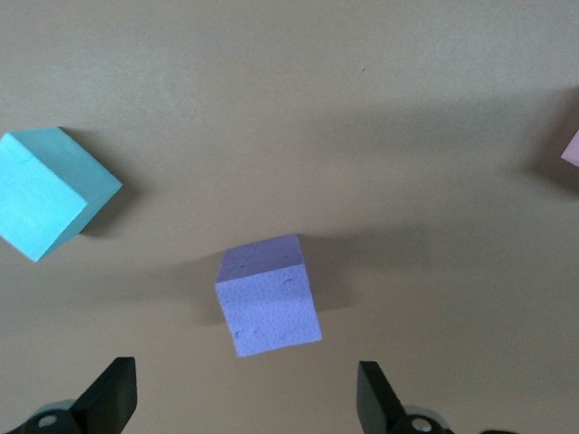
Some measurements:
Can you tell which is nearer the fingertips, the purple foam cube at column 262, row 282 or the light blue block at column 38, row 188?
The purple foam cube is the nearer one.
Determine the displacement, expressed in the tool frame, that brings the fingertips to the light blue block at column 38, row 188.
In the end effector's own frame, reaching the light blue block at column 38, row 188 takes a move of 5.3 inches to the left, 3.4 inches up and 3.0 inches forward.
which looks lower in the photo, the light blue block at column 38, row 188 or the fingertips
In the photo, the fingertips appear lower than the light blue block at column 38, row 188.
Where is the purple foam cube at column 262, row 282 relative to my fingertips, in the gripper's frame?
You'd move 0.2 inches to the right, 1.0 inches up and 3.6 inches forward.
